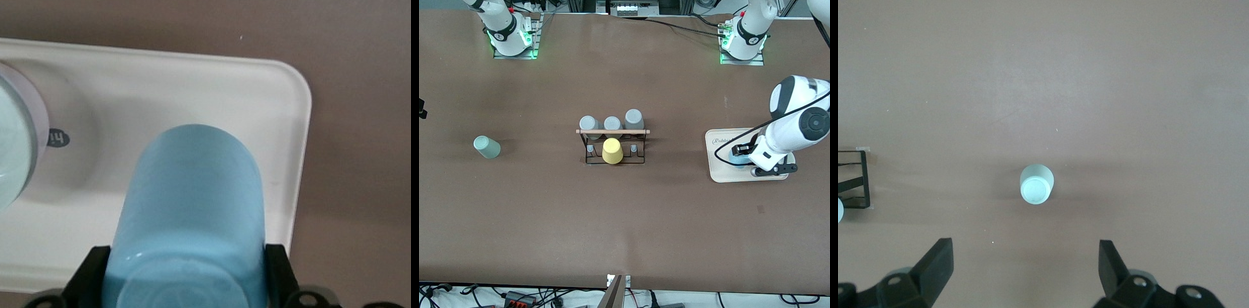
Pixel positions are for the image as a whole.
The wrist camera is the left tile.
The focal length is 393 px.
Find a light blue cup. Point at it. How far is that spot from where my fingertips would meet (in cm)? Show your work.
Where the fingertips would meet: at (188, 262), depth ≈ 16.4 cm
Light blue cup: at (187, 236), depth ≈ 12.8 cm
Forward = object depth - fingertip depth = 12.8 - 16.4 = -3.6 cm
Right of the fingertips ≈ 0.2 cm
Down from the fingertips ≈ -2.2 cm
Total distance = sqrt(forward^2 + right^2 + down^2) = sqrt((-3.6)^2 + 0.2^2 + (-2.2)^2) = 4.2 cm
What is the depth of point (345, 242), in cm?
34.2
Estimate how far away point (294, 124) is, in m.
0.311
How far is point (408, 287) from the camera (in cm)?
35.4
